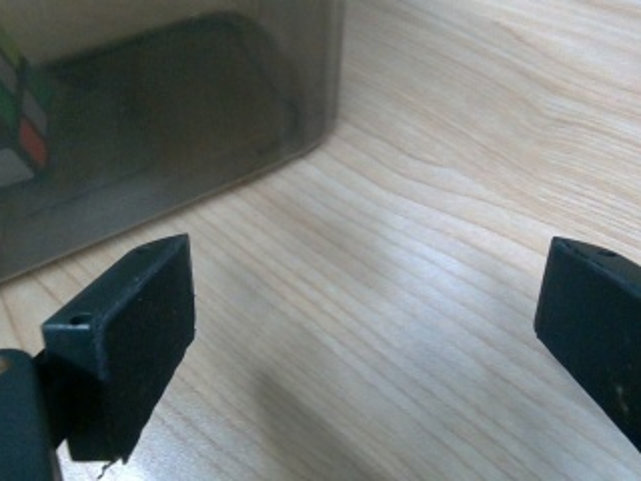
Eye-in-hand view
Operator: Tell me by how much pixel (447,121) is farther from the camera than pixel (391,269). I need it in millimeters. No need to be exact.
Robot: 36 mm.
Operator: Is pixel (363,275) out past 300 mm from the camera? Return a boolean.
Robot: False
Operator: What's the depth to pixel (155,247)? I need it in millimeters. No need to be exact.
Robot: 84 mm.
